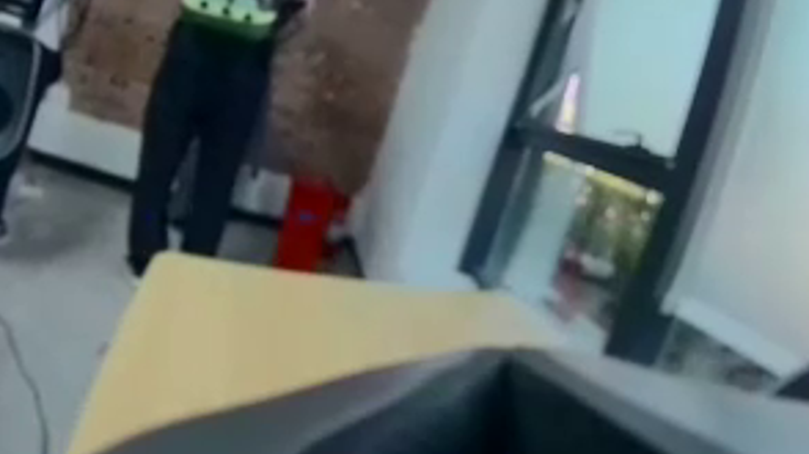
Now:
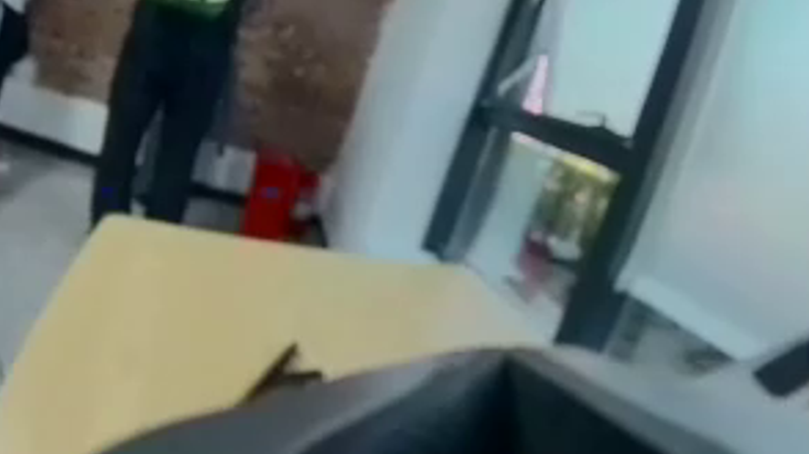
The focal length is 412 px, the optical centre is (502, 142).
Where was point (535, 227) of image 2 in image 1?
[568, 245]
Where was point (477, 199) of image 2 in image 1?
[512, 220]
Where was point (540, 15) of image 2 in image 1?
[570, 35]
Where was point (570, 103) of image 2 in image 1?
[604, 122]
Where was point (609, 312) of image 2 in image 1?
[656, 334]
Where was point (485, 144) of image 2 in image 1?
[519, 165]
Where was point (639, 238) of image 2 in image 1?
[685, 259]
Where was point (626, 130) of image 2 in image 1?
[665, 149]
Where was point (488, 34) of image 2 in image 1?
[519, 55]
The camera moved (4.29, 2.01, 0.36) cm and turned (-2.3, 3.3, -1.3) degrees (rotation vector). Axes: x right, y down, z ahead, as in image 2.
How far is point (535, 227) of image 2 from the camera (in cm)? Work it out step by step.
Same point in image 1: (568, 245)
Lens distortion: small
With the camera's turn undone = (568, 245) rotated by (2.3, -3.3, 1.3) degrees = (541, 228)
Parallax in x = 541 - 535 = 6 px, too small to triangulate
Estimated depth ≈ 163.5 cm
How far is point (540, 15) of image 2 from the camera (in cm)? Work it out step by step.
Same point in image 1: (570, 35)
Lens distortion: small
With the camera's turn undone = (570, 35) rotated by (2.3, -3.3, 1.3) degrees = (549, 19)
Parallax in x = 549 - 540 = 9 px, too small to triangulate
Estimated depth ≈ 181.2 cm
